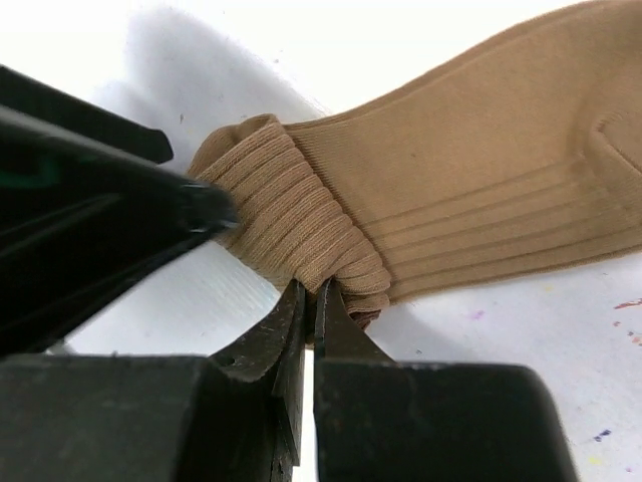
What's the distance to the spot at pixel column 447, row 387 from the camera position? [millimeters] Close to 32 millimeters.
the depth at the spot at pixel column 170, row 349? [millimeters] The depth is 213 millimeters.
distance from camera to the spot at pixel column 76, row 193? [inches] That's 3.6 inches.
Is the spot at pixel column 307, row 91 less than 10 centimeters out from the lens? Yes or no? no
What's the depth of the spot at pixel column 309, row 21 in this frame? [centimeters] Around 16.0 centimeters.
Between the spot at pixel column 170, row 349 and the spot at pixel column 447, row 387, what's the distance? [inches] It's about 8.3 inches.
